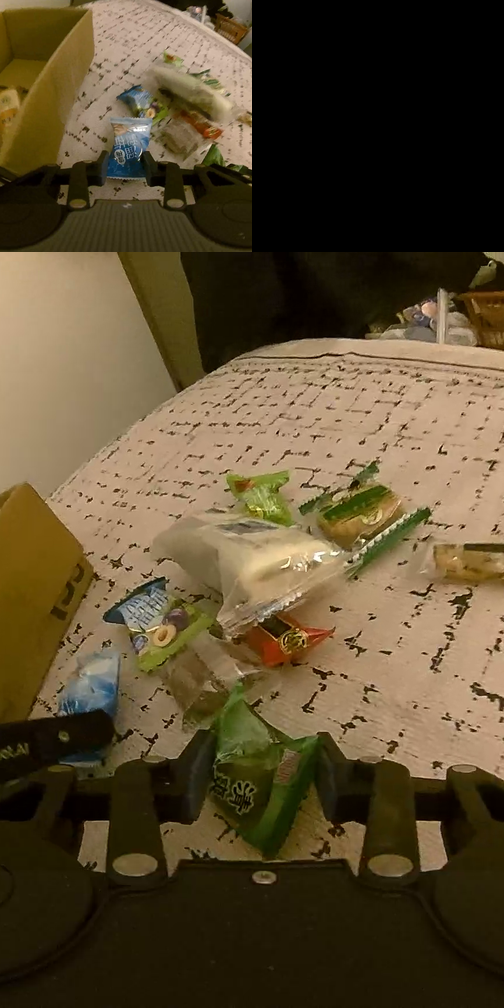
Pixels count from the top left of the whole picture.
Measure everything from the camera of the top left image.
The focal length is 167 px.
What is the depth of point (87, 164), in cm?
10.0
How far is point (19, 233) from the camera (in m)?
0.036
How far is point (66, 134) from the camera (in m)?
0.186
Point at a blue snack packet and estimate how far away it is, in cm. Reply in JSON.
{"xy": [129, 147], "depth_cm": 15.5}
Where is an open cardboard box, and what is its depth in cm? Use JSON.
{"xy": [57, 73], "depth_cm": 12.3}
